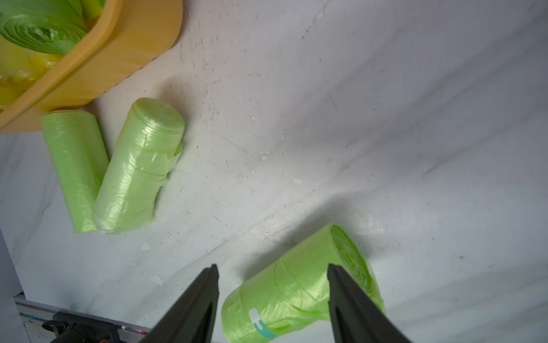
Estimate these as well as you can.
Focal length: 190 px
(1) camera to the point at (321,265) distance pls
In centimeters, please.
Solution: 13.5 cm
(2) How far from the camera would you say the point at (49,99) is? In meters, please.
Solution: 0.190 m
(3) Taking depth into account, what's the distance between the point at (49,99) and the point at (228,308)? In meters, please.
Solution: 0.257 m
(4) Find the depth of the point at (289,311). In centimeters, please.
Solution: 14.4 cm
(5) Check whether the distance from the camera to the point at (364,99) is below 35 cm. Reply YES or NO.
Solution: YES
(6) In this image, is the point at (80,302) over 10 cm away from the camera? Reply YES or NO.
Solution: YES
